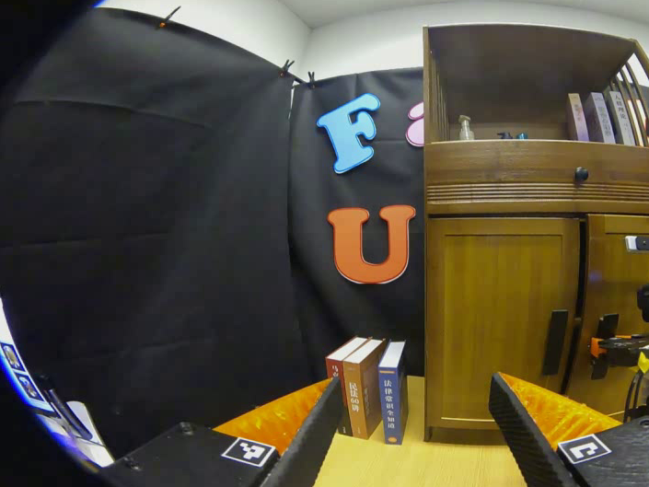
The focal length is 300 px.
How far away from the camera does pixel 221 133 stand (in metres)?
0.861

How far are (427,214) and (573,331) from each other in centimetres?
35.6

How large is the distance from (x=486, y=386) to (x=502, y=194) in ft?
1.318

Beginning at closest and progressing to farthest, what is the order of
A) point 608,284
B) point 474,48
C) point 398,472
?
1. point 608,284
2. point 398,472
3. point 474,48

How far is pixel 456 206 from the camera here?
1.460 ft

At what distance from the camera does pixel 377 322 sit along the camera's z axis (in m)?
0.989

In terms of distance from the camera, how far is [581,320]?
0.333m

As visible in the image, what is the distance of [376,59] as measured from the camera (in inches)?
40.91

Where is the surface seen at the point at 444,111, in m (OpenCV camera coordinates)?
(0.296, -0.415, 0.681)

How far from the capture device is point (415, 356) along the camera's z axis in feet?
3.030

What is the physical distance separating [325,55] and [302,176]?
725 mm

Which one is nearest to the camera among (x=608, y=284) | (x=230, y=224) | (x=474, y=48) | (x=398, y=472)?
(x=608, y=284)

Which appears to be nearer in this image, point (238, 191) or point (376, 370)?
point (376, 370)

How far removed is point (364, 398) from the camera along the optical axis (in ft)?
1.793

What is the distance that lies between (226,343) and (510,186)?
88.2 cm

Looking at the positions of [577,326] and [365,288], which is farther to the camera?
[365,288]

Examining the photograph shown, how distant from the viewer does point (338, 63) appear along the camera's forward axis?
1.119 metres

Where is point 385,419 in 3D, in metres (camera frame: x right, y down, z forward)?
(0.097, 0.428, 0.522)

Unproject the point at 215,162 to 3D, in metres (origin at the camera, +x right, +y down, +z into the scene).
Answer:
(-0.358, -0.278, 0.856)

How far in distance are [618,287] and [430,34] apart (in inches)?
29.18

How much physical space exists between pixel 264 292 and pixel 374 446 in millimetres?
644

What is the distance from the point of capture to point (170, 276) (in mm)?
730

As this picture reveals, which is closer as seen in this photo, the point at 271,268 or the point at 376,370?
the point at 376,370
